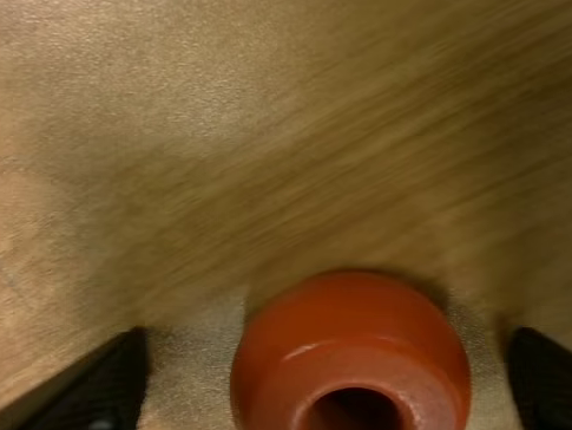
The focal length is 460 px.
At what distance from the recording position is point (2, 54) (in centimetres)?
7.6

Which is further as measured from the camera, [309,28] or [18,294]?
[18,294]

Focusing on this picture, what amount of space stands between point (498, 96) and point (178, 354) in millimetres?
79

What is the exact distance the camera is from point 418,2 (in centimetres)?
7.0

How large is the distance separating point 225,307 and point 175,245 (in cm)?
1.6

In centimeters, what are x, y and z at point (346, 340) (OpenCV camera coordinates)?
(0.9, 1.9, 7.1)

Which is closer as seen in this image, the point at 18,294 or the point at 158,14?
the point at 158,14

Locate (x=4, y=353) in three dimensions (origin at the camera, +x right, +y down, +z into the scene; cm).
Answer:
(-5.8, 2.8, 10.0)

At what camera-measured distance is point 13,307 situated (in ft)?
0.313

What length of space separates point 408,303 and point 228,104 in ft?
0.150

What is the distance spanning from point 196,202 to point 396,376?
0.045 m

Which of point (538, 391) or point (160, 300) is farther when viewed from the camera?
point (160, 300)

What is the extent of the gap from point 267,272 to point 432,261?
0.032 metres

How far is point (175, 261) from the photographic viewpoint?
0.090 meters

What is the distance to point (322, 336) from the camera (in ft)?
0.236

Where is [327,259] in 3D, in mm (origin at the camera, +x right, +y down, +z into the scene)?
(8, 8, 88)

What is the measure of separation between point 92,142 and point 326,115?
1.60 inches

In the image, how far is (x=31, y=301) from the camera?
0.095 meters

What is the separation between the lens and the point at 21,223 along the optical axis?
3.47 inches

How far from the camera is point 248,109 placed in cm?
7.8

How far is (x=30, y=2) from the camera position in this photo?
73mm
